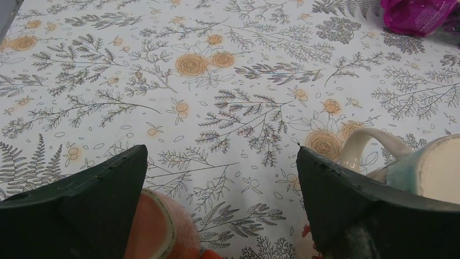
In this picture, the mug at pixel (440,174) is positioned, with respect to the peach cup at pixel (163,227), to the right.
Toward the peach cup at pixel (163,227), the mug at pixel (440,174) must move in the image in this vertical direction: down.
